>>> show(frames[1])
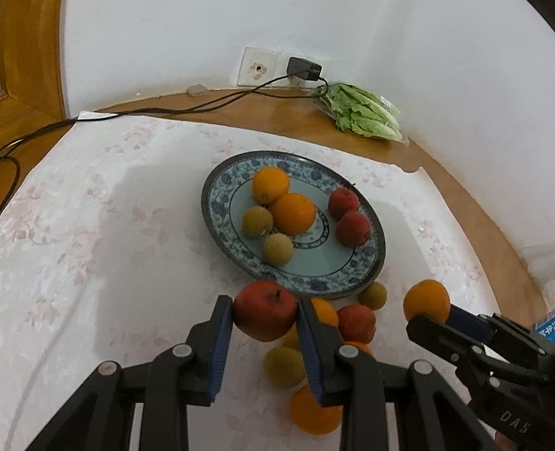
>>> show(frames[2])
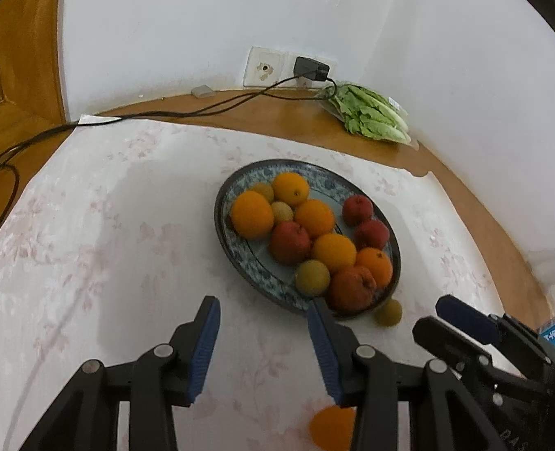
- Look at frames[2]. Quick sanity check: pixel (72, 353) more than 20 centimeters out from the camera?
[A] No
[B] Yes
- A
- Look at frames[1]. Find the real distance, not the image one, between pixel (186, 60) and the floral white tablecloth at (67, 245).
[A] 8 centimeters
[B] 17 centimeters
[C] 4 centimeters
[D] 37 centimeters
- D
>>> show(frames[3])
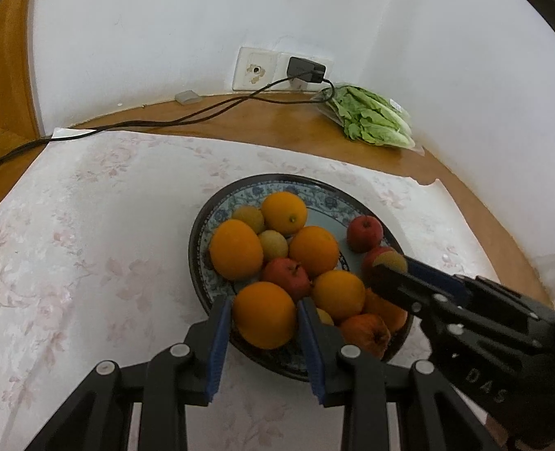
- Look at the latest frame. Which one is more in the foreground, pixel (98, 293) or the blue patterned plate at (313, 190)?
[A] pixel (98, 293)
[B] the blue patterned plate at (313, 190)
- A
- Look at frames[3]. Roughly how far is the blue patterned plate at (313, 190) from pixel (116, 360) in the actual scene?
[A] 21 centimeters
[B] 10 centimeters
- A
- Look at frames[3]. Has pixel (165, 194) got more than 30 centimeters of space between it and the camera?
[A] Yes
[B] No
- B
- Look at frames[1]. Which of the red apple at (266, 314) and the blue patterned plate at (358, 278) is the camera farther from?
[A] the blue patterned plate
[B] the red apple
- A
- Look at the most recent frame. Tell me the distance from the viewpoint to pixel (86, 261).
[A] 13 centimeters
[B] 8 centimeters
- A
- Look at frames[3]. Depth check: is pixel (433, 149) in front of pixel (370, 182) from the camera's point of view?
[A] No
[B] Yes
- A
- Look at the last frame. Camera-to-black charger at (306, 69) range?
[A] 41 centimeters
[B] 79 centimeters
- A
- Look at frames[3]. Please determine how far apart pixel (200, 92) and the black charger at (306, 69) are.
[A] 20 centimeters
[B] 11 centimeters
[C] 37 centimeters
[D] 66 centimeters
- A
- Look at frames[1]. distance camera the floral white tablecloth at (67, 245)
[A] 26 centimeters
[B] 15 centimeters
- B
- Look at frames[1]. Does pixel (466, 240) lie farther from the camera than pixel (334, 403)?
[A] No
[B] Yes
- B
